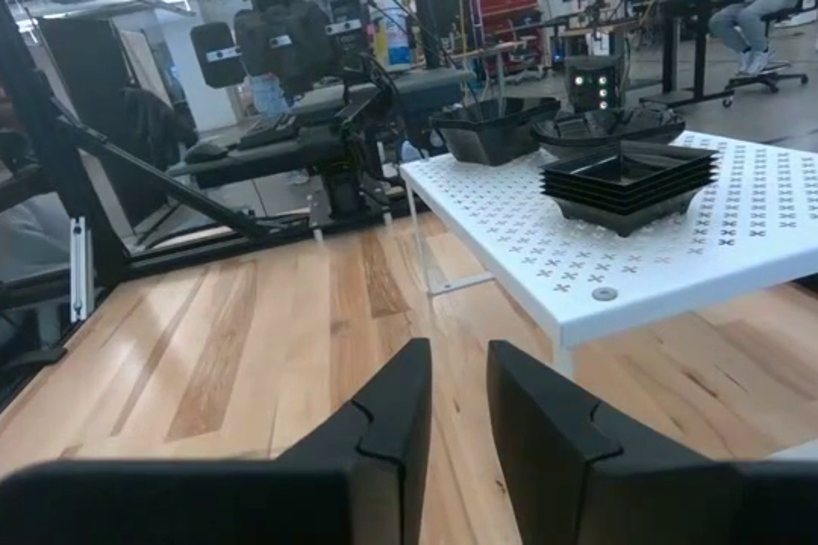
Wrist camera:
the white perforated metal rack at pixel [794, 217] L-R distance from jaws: 16.8 cm to the right
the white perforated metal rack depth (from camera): 22.7 cm
